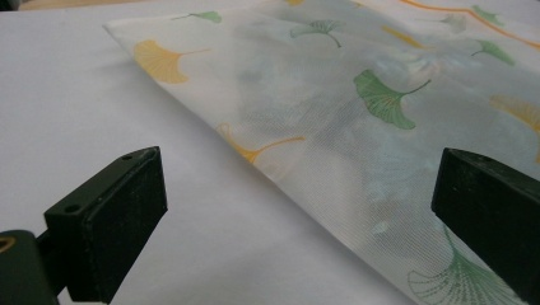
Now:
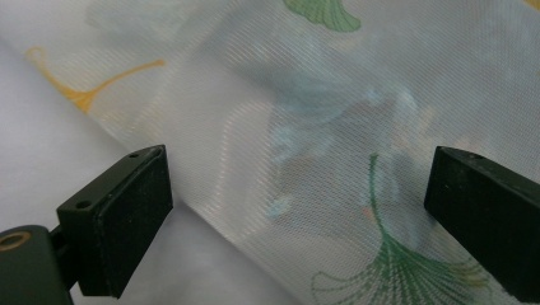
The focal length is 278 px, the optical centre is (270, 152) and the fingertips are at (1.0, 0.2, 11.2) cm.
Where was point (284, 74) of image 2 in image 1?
[371, 151]
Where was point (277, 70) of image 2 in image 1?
[365, 149]
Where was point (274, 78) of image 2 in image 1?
[365, 153]
